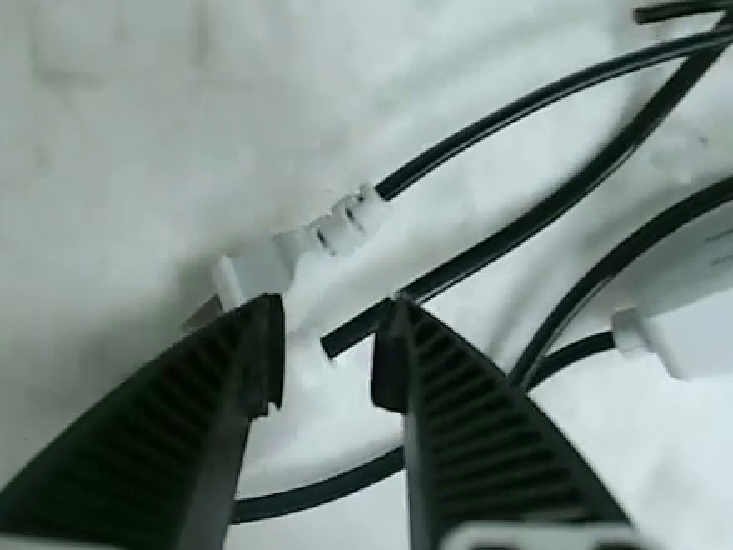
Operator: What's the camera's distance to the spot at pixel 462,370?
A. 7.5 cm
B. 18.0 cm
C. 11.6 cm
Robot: C
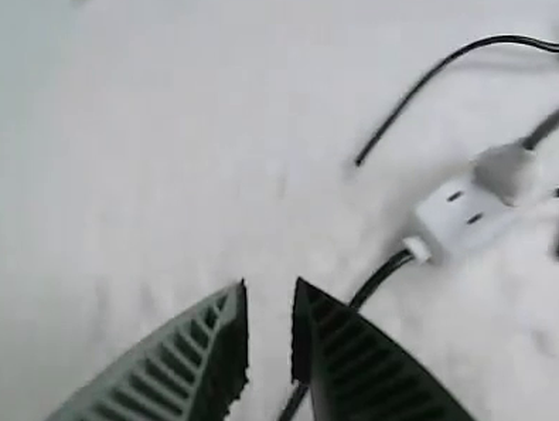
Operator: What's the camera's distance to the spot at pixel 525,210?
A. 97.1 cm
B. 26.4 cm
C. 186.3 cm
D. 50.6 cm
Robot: B
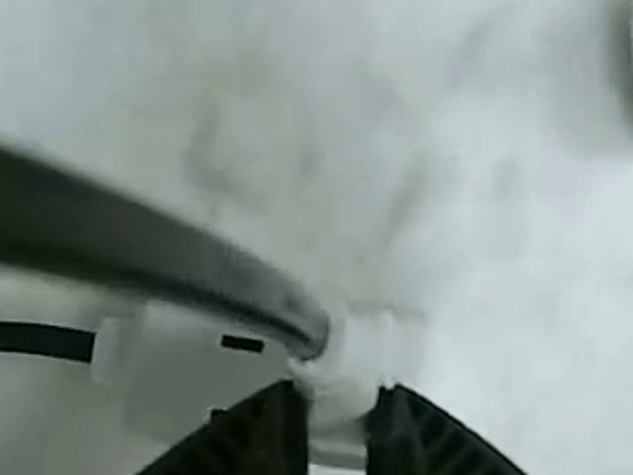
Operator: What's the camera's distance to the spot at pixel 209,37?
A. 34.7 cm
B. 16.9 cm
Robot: B
